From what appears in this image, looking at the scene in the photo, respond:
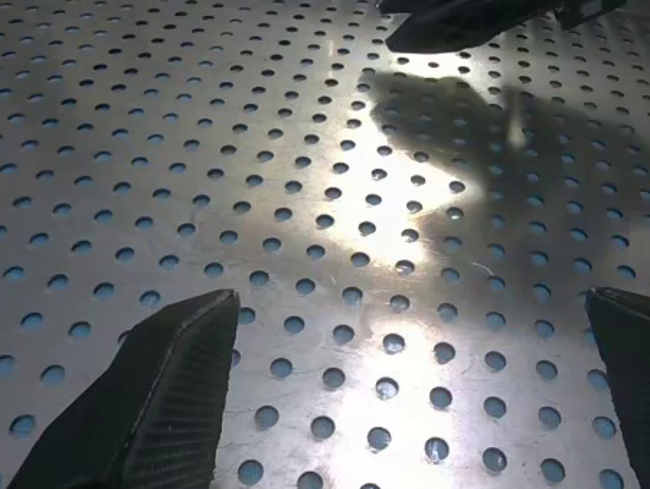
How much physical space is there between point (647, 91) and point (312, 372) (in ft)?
0.770

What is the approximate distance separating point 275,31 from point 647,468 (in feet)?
0.900

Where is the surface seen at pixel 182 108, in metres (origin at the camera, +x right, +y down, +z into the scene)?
(-0.062, -0.059, 0.251)

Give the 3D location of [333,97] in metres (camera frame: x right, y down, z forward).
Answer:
(0.004, -0.068, 0.263)

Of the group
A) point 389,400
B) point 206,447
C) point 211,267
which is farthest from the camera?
point 211,267

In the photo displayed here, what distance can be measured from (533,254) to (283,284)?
0.091 m

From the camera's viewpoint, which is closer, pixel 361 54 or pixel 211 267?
pixel 211 267

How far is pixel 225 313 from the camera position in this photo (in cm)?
10.2

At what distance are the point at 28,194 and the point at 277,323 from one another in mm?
111

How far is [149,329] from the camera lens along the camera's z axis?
0.273 feet

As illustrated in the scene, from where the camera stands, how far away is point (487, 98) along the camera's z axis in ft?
0.877

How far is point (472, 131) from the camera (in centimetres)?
24.8

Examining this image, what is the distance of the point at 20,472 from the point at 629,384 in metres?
0.085

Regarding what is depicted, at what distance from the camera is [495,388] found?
16.0cm

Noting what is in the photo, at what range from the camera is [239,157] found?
0.756ft

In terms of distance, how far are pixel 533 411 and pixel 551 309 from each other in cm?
4.0

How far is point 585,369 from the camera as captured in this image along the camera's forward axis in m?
0.165

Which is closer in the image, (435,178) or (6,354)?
(6,354)

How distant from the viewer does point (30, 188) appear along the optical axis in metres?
0.216

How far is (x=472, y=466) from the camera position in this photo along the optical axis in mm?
145

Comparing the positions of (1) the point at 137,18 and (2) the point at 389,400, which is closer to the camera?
(2) the point at 389,400

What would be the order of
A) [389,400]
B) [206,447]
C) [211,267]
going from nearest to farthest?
[206,447]
[389,400]
[211,267]

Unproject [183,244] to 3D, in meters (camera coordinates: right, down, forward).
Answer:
(-0.048, 0.000, 0.197)
